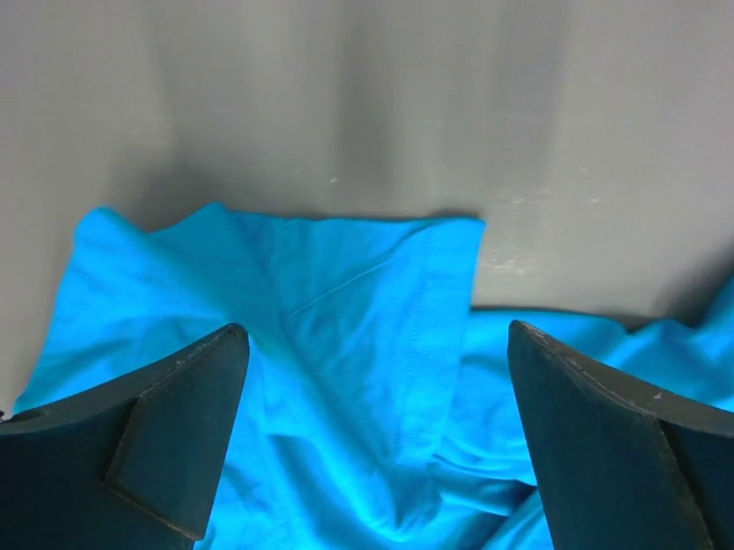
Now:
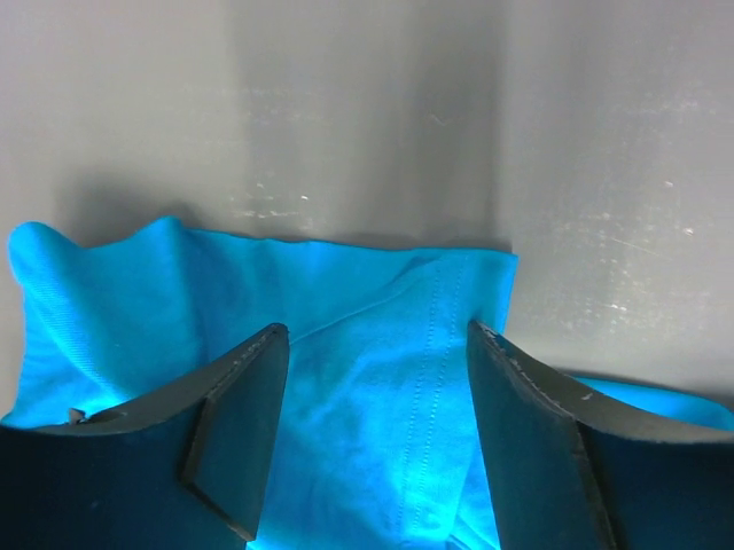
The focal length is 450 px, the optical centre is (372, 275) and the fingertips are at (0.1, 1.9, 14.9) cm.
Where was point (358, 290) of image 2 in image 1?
[367, 255]
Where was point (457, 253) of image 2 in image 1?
[441, 222]
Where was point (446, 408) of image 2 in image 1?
[436, 345]
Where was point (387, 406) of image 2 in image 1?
[390, 348]
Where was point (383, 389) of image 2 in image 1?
[387, 334]
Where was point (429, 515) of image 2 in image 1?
[422, 434]
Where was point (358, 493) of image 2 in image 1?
[364, 426]
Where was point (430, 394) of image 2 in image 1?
[424, 335]
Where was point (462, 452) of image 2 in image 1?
[449, 378]
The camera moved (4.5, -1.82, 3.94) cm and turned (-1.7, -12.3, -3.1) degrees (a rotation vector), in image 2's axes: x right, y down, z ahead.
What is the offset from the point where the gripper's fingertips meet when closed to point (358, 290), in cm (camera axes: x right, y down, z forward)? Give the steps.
Match in image 1: (367, 255)
Lens distortion: small
With the camera's turn undone = (367, 255) rotated by (1.7, 12.3, 3.1) degrees = (466, 243)
Disparity in x = 466 - 358 = 108 px
Pixels from centre = 466 - 372 = 94 px
Depth = (focal length · move right - pixels from centre · move ahead) / disparity = (450 · 4.5 - 94 · 3.94) / 108 = (2025 - 370.36) / 108 = 1654.64 / 108 = 15.3 cm
Right of the camera = (x - centre x) · depth / focal length = (358 - 372) · 15.3 / 450 = -0.5 cm
Down from the camera = (y - centre y) · depth / focal length = (290 - 275) · 15.3 / 450 = 0.5 cm
Offset = (right, down, depth) - fingertips = (-0.5, 0.5, 15.3) - (0.1, 1.9, 14.9) = (-0.6, -1.4, 0.4) cm
Between the fingers? maybe
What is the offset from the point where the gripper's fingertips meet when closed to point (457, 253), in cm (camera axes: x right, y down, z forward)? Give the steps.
Match in image 1: (441, 222)
Lens distortion: small
With the camera's turn undone = (441, 222) rotated by (1.7, 12.3, 3.1) degrees = (549, 212)
Disparity in x = 549 - 457 = 92 px
Pixels from centre = 549 - 372 = 177 px
Depth = (focal length · move right - pixels from centre · move ahead) / disparity = (450 · 4.5 - 177 · 3.94) / 92 = (2025 - 697.38) / 92 = 1327.62 / 92 = 14.4 cm
Right of the camera = (x - centre x) · depth / focal length = (457 - 372) · 14.4 / 450 = 2.7 cm
Down from the camera = (y - centre y) · depth / focal length = (253 - 275) · 14.4 / 450 = -0.7 cm
Offset = (right, down, depth) - fingertips = (2.7, -0.7, 14.4) - (0.1, 1.9, 14.9) = (2.6, -2.6, -0.5) cm
Between the fingers? no
